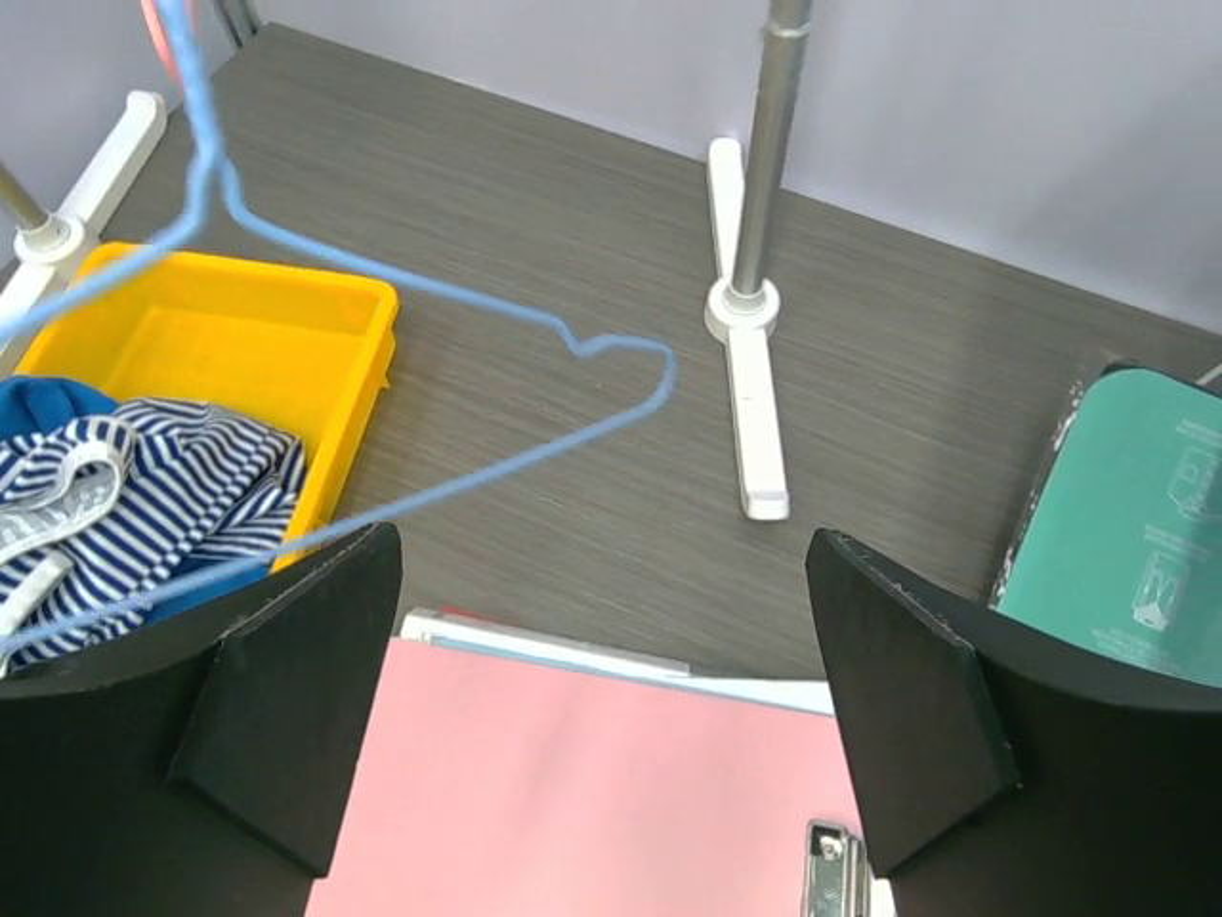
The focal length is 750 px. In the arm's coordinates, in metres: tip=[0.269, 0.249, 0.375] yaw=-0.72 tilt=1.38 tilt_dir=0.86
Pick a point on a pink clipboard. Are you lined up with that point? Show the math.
Pink clipboard: at (524, 788)
Where the gripper would land if it went straight down: (621, 763)
Gap right in the image ≈ -0.058 m
Gap up in the image ≈ -0.015 m
Image right, in the arm's axes = (cos(yaw), sin(yaw)) = (cos(-0.72), sin(-0.72)) = (0.752, -0.659)
Image up, in the arm's axes = (-sin(yaw), cos(yaw)) = (0.659, 0.752)
Move = gap right × image right + gap up × image up = -0.058 × (0.752, -0.659) + (-0.015) × (0.659, 0.752) = (-0.054, 0.027) m
Target = tip + move = (0.269, 0.249) + (-0.054, 0.027) = (0.215, 0.276) m
Distance to move = √((-0.054)² + 0.027²) = 0.060 m
Lined up (within 0.02 m)? 0.060 ≥ 0.02, so no
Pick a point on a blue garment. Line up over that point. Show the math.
Blue garment: at (210, 478)
Where the gripper would land if it went straight down: (621, 763)
Gap right in the image ≈ -0.262 m
Gap up in the image ≈ 0.159 m
Image right, in the arm's axes = (cos(yaw), sin(yaw)) = (cos(-0.72), sin(-0.72)) = (0.752, -0.659)
Image up, in the arm's axes = (-sin(yaw), cos(yaw)) = (0.659, 0.752)
Move = gap right × image right + gap up × image up = -0.262 × (0.752, -0.659) + 0.159 × (0.659, 0.752) = (-0.092, 0.292) m
Target = tip + move = (0.269, 0.249) + (-0.092, 0.292) = (0.177, 0.541) m
Distance to move = √((-0.092)² + 0.292²) = 0.306 m
Already lined up (within 0.02 m)? 0.306 ≥ 0.02, so no
